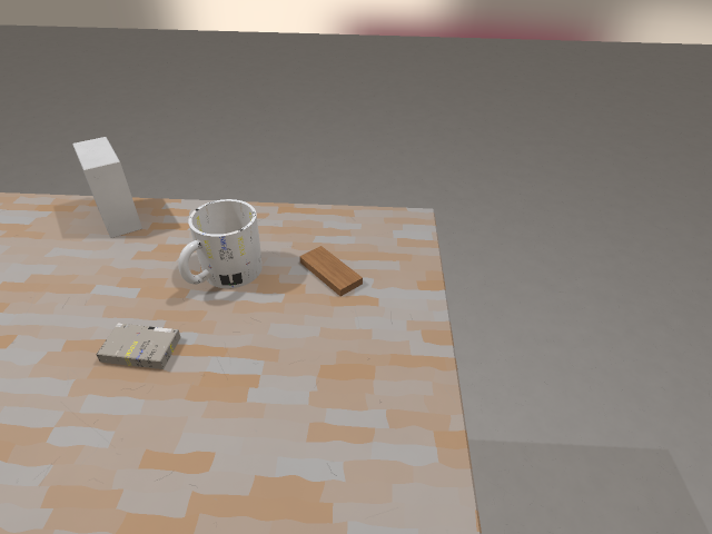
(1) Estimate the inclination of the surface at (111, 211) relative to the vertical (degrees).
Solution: About 0 deg.
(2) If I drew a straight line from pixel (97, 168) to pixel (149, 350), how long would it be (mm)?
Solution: About 242 mm.
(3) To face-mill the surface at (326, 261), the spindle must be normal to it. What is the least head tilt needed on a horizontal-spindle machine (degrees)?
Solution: About 90 deg.
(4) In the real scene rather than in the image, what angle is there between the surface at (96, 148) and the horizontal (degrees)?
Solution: About 0 deg.
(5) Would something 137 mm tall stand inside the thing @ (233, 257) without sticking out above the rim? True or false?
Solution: False.
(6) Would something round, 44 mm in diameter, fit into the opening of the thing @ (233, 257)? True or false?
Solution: True.
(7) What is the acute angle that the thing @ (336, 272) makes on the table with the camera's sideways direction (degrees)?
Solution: About 50 deg.
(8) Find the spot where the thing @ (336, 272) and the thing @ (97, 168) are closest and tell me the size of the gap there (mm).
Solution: About 222 mm.
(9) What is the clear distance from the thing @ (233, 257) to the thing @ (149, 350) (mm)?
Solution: About 56 mm.
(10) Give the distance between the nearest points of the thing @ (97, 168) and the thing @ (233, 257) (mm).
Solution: About 120 mm.
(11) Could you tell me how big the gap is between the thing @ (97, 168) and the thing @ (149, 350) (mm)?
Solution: About 174 mm.
